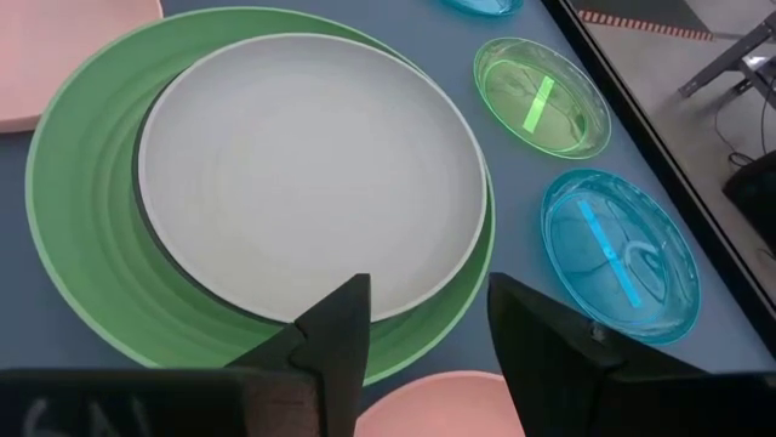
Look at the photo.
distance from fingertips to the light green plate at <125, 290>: 15.6 centimeters
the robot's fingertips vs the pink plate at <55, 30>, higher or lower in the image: lower
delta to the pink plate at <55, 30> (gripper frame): 23.9 centimeters to the left, 8.5 centimeters up, 20.0 centimeters forward
